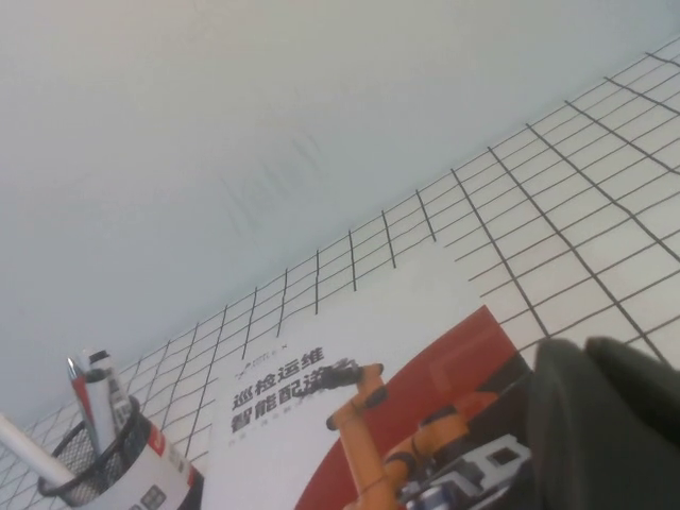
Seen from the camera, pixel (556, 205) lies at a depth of 56.5 cm.
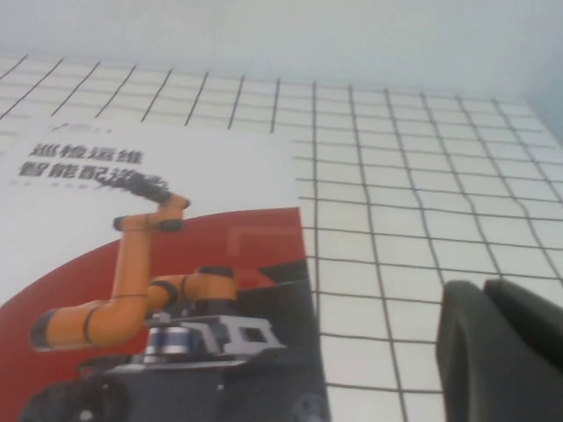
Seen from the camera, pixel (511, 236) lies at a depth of 46.2 cm.
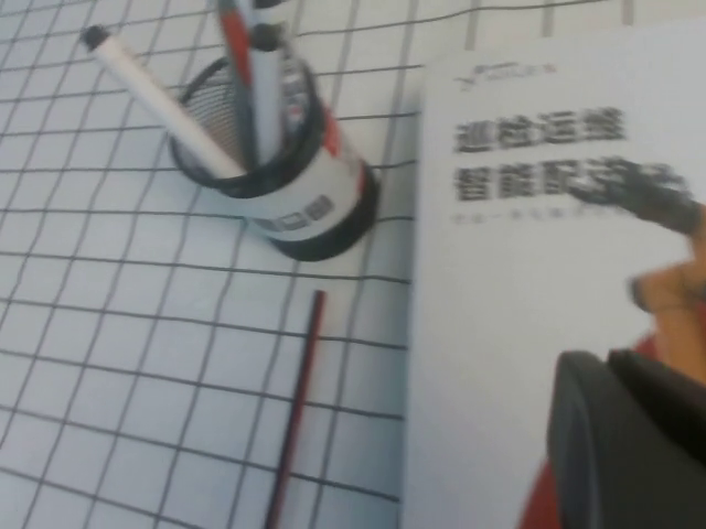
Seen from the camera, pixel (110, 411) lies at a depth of 43.9 cm.
